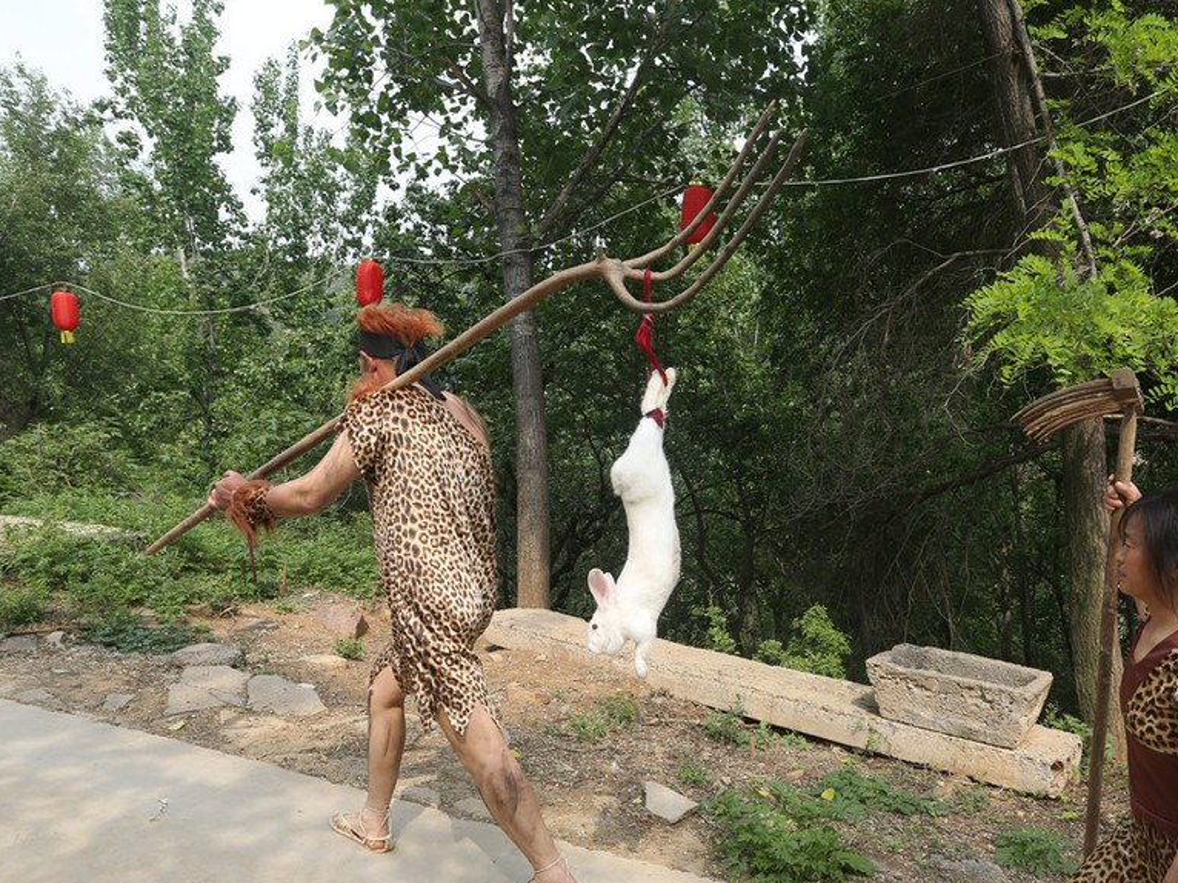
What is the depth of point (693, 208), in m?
3.850
